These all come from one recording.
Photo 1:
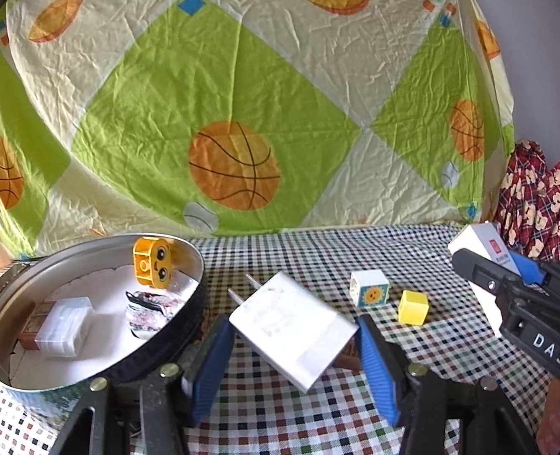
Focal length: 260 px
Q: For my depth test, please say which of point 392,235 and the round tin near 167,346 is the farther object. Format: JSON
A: {"result": "point 392,235"}
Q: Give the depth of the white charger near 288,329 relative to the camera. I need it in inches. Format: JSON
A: {"result_in": 4.0}
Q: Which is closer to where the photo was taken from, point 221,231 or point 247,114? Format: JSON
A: {"result": "point 247,114"}
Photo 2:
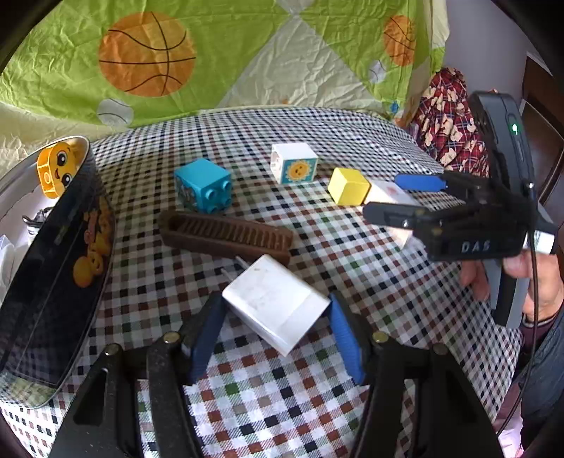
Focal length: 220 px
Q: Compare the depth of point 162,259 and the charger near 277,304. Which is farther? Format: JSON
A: {"result": "point 162,259"}
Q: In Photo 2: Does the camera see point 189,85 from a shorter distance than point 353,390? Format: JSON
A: {"result": false}
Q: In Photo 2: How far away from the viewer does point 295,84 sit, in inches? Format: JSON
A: {"result_in": 13.7}
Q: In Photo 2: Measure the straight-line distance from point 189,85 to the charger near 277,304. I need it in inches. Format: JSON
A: {"result_in": 14.1}
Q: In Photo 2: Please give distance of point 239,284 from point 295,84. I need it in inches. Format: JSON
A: {"result_in": 16.3}
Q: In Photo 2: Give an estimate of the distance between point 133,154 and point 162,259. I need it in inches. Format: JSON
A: {"result_in": 7.4}
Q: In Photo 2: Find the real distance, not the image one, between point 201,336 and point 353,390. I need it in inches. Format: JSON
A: {"result_in": 3.6}
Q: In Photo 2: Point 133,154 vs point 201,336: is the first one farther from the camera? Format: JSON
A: {"result": true}
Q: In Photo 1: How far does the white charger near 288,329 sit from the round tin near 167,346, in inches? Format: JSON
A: {"result_in": 3.7}
